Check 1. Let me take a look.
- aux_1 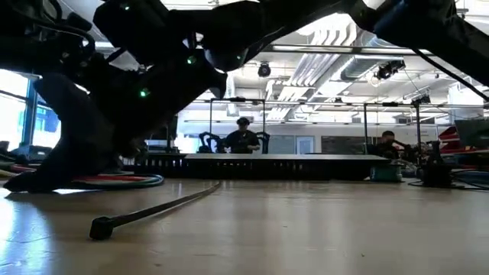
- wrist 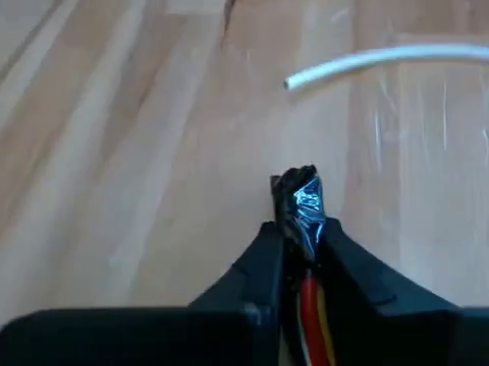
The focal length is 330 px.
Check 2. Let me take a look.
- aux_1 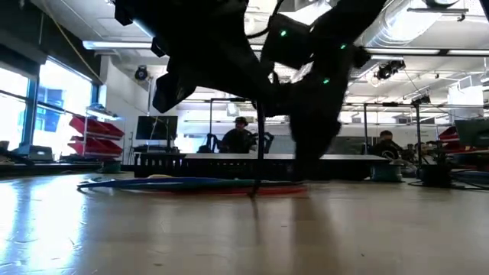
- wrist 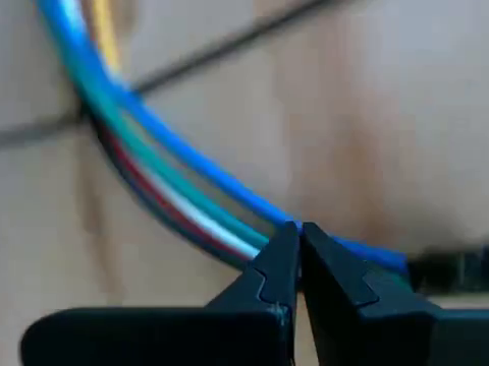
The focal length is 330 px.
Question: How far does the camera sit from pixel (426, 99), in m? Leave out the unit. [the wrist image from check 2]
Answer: 0.097

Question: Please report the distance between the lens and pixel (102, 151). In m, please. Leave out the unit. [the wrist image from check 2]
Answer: 0.133

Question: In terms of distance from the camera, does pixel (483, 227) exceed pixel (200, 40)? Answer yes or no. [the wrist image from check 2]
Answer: No.

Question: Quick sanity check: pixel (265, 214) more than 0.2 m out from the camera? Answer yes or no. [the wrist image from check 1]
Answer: No.

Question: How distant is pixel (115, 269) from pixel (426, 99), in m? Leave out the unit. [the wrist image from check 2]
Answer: 0.129

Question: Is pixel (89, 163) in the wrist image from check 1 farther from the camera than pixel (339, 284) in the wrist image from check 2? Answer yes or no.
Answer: Yes.

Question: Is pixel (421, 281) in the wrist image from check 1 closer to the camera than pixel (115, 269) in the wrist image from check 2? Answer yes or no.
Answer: Yes.

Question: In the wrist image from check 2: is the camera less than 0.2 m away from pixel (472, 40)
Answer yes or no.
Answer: Yes.

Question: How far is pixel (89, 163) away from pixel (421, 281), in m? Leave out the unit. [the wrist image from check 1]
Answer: 0.126

